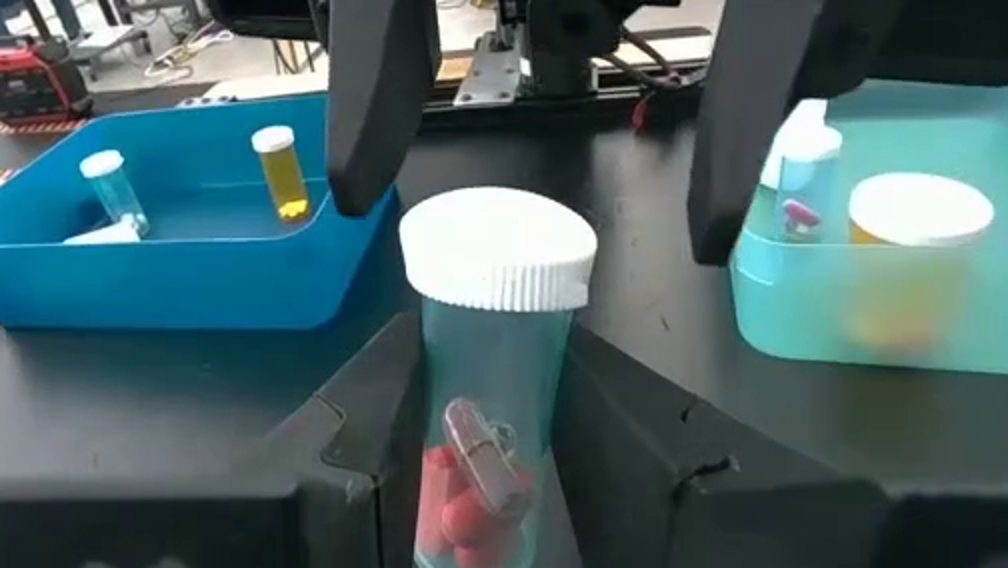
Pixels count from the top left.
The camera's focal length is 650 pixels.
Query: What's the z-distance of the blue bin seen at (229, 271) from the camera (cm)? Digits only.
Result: 33.6
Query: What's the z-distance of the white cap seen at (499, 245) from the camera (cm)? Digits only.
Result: 8.6
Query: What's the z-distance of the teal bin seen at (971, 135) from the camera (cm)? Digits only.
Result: 40.6
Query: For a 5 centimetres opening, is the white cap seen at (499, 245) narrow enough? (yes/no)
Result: Yes.
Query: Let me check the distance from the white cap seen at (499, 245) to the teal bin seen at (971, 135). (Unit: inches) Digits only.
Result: 18.4
